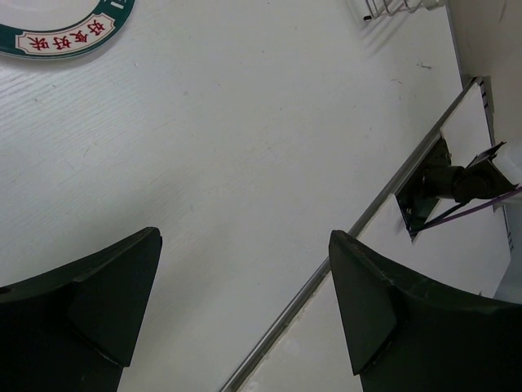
The gripper's remaining advance to be level with the plate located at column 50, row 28 is 18.9 centimetres.
Relative to my fingers, the plate is on my left.
